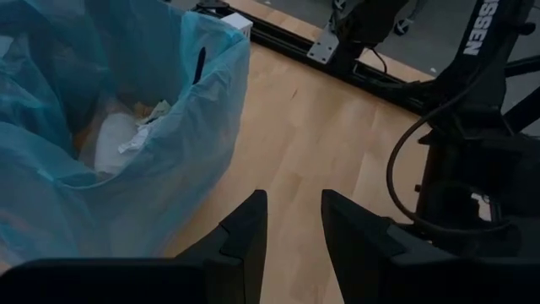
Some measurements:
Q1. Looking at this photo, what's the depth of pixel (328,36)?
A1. Around 676 mm

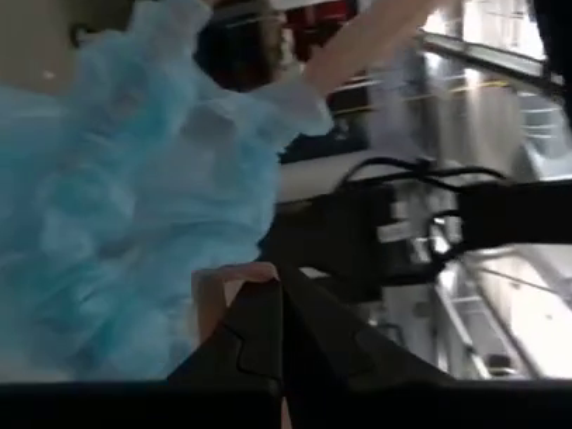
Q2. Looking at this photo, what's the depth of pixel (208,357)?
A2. Around 62 mm

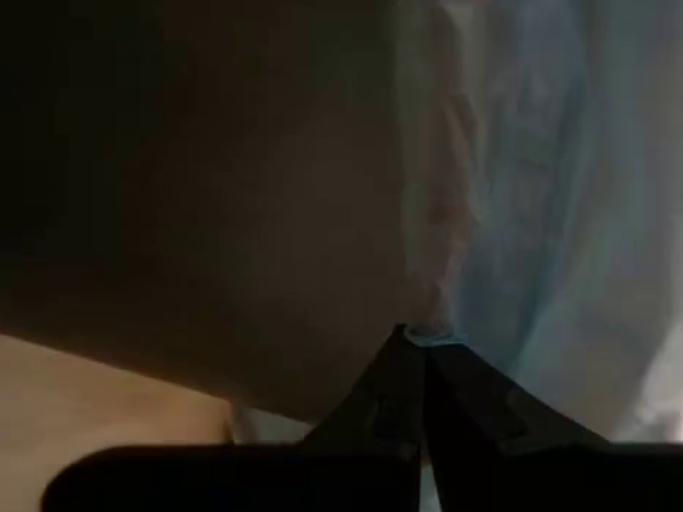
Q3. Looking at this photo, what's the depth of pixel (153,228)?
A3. Around 174 mm

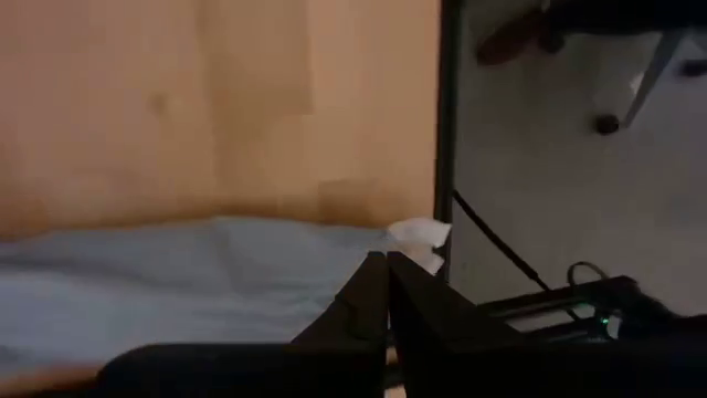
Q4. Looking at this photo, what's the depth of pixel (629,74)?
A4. Around 1211 mm

